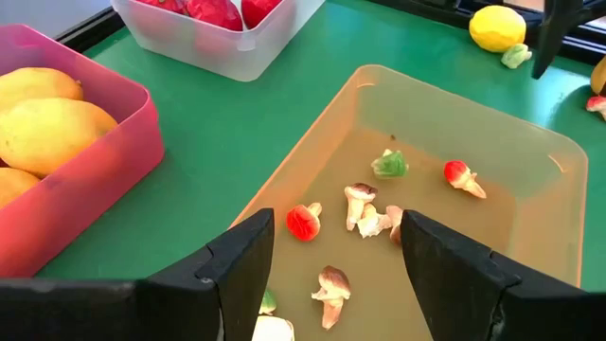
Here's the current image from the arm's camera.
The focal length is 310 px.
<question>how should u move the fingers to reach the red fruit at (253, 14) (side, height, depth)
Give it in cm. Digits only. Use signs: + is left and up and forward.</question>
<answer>(7.3, 10.8, 30.5)</answer>
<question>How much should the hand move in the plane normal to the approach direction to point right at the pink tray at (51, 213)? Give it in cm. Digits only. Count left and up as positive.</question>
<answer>(18.7, -4.3)</answer>
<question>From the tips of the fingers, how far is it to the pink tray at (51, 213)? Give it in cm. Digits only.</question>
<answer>21.3</answer>
